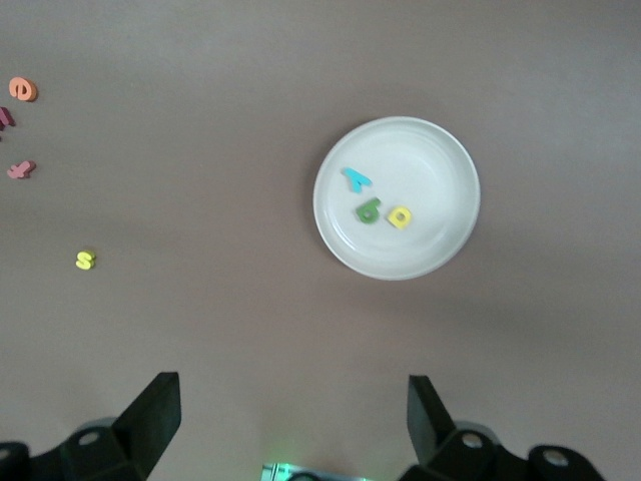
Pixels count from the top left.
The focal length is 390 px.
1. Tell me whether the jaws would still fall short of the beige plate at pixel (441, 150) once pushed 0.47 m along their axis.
No.
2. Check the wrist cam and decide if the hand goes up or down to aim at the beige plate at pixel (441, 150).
up
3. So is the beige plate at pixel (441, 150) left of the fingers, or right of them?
right
